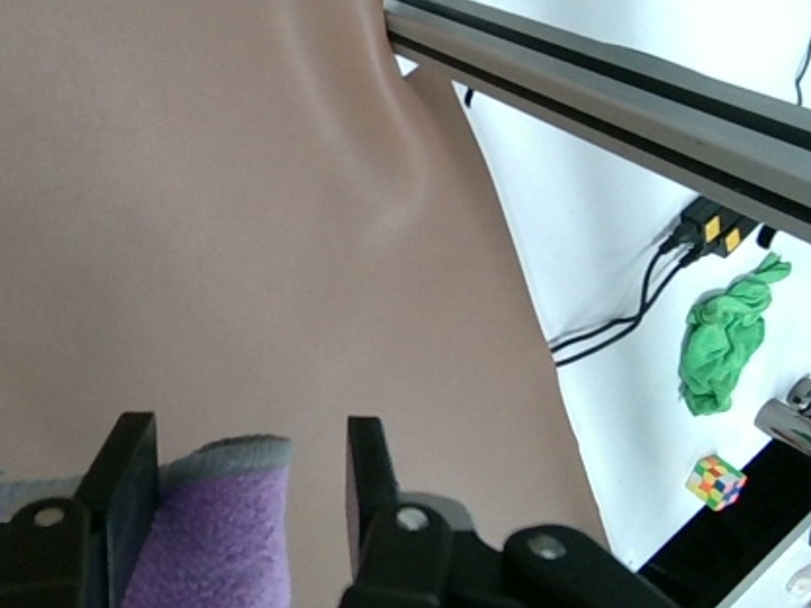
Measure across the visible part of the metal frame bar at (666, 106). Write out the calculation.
Actual size ≈ 5.1 cm
Edge pixels: (641, 164), (684, 68)
Apparent size = √((684 − 641)² + (164 − 68)²) = 105 px
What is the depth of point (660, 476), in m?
1.096
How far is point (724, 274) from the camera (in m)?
0.945
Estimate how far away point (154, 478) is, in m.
0.158
